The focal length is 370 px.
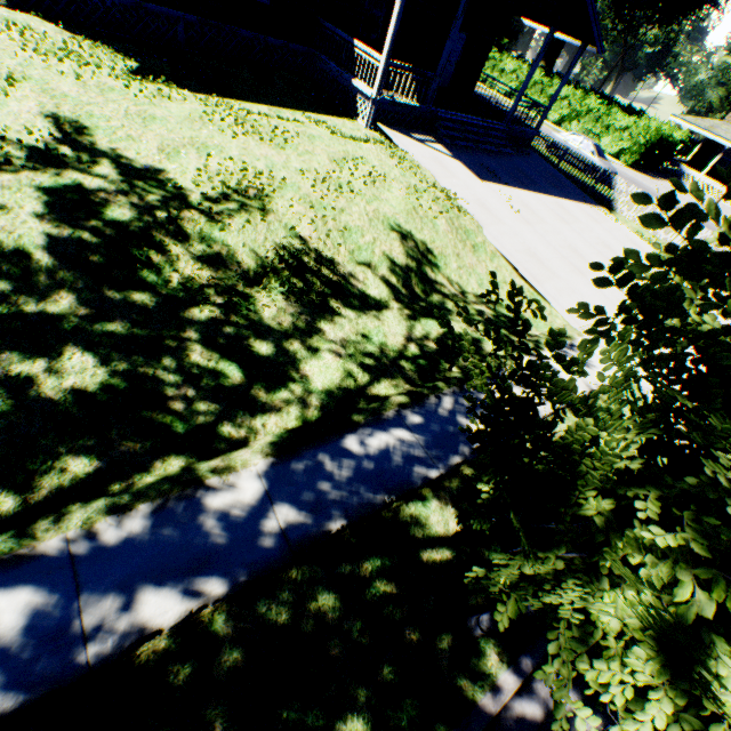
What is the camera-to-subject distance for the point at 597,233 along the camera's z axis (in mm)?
14250

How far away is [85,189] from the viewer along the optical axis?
6.08 metres

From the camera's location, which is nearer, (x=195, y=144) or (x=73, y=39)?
(x=195, y=144)

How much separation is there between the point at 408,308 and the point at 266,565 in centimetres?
538

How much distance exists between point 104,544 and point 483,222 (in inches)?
455

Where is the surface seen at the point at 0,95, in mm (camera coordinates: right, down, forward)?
(-6860, -5078, 6871)

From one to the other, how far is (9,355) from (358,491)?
14.7ft

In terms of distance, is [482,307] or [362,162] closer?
[482,307]

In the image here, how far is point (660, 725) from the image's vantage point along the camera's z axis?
1297 mm

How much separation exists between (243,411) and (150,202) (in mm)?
4349

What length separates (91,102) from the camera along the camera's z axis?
7801mm

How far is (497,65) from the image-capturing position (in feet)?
122

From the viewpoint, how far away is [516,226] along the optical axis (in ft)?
38.9

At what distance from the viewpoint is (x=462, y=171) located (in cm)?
1317

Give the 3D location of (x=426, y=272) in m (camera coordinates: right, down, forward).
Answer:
(1.40, -2.14, 8.39)

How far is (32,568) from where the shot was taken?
3.18 metres

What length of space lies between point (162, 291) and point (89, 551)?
3720mm

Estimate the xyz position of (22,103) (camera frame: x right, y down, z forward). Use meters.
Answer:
(-6.53, -4.99, 6.95)

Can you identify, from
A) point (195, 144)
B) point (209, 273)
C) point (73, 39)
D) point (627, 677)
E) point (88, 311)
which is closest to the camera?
point (627, 677)

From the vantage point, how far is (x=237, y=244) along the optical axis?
6.59 metres

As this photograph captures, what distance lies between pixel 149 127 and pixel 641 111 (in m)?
67.6

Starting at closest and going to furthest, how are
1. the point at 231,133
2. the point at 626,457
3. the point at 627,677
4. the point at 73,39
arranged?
the point at 627,677, the point at 626,457, the point at 231,133, the point at 73,39

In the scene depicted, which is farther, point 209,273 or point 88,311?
point 209,273
